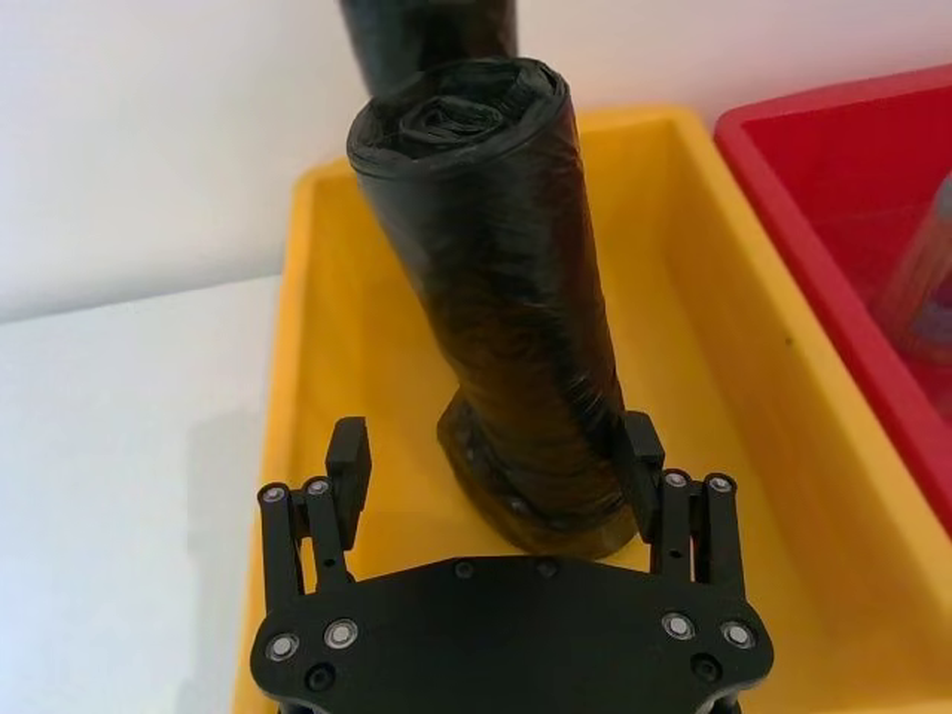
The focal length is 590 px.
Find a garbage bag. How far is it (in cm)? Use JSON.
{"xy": [402, 37], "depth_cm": 15.0}
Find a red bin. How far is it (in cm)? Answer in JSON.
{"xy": [841, 164], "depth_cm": 27.3}
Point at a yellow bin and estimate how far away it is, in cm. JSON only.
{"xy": [732, 365], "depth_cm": 23.2}
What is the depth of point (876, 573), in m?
0.16
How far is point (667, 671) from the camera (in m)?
0.10
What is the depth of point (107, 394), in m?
0.30
